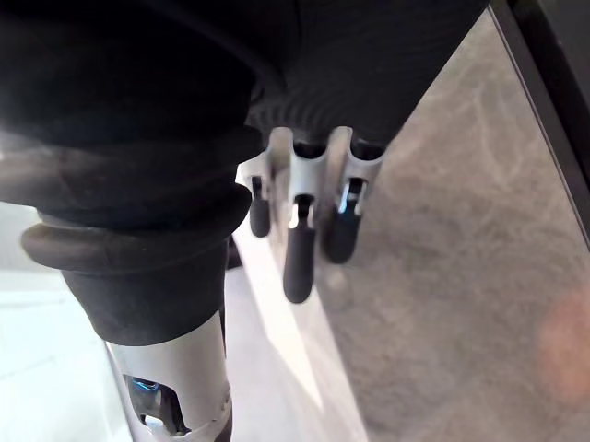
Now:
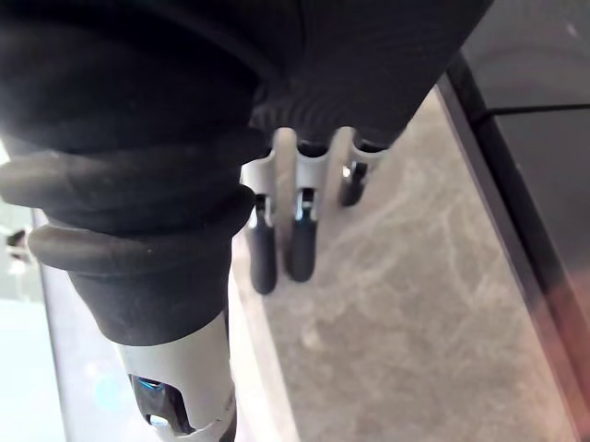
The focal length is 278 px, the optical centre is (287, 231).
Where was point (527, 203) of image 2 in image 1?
[569, 79]
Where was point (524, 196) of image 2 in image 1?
[565, 73]
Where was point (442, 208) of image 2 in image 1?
[475, 85]
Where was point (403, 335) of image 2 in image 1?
[430, 215]
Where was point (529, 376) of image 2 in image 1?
[564, 255]
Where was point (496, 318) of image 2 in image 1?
[530, 198]
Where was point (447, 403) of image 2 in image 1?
[475, 279]
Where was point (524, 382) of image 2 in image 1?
[558, 261]
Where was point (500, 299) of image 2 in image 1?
[535, 179]
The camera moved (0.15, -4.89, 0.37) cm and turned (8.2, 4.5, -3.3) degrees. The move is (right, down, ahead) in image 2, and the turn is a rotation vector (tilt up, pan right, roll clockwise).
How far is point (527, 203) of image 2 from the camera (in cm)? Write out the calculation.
Same point in image 1: (569, 79)
Lens distortion: too large to triangulate
Depth ≈ 23.8 cm
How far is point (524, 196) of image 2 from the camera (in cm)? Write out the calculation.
Same point in image 1: (565, 73)
Lens distortion: too large to triangulate
Depth ≈ 23.9 cm
